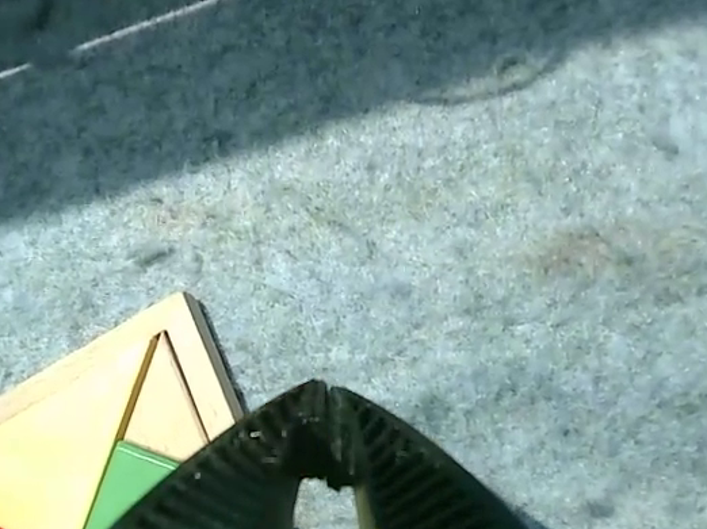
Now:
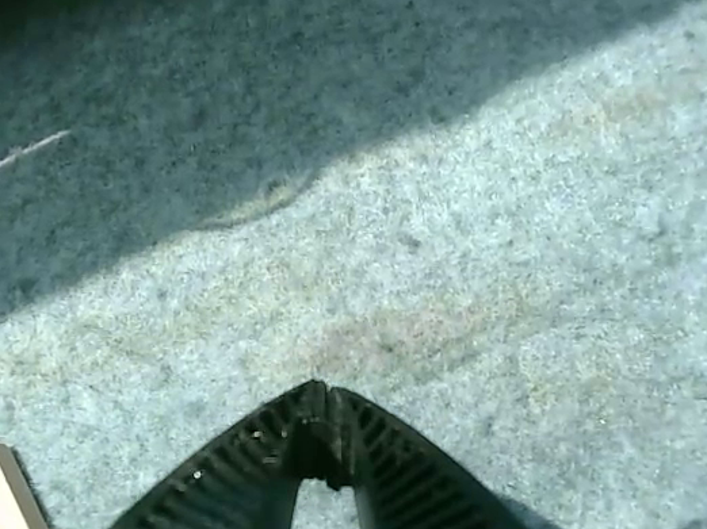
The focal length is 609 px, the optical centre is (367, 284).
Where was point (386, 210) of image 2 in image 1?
[642, 108]
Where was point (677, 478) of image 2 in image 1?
out of view
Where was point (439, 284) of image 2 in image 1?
[697, 200]
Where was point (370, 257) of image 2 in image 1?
[617, 158]
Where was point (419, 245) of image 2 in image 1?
[677, 152]
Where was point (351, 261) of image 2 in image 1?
[594, 160]
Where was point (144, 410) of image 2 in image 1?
[343, 284]
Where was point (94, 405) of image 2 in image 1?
[288, 270]
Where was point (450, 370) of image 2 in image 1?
[698, 295]
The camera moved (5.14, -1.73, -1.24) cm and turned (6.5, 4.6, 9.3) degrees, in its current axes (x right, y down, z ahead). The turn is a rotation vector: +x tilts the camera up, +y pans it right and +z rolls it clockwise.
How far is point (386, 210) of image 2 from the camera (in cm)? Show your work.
Match in image 1: (642, 108)
Lens distortion: small
Without the rotation = (642, 108) rotated by (-6.5, -4.6, -9.3) degrees = (554, 149)
Parallax in x = 554 − 386 = 168 px
Pixels from centre = 554 − 367 = 187 px
Depth = (focal length × move right − pixels from centre × move ahead) / parallax = (609 × 5.14 − 187 × (-1.24)) / 168 = (3130.26 − (-231.88)) / 168 = 3362.14 / 168 = 20.0 cm
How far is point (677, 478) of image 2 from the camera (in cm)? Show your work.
Match in image 1: out of view, so can't triangulate
Estimated depth ≈ 16.1 cm
